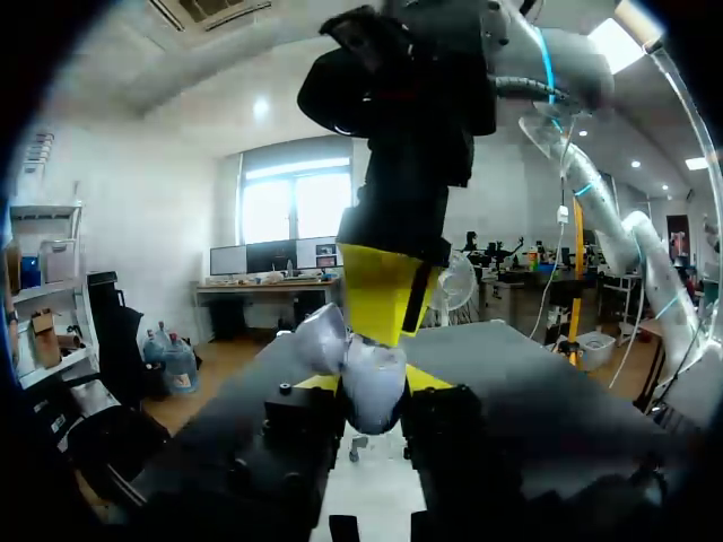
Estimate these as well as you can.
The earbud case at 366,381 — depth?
It's about 0.09 metres away.
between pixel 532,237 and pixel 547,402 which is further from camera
The farther one is pixel 532,237.
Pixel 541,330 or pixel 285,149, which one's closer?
Pretty sure it's pixel 541,330.
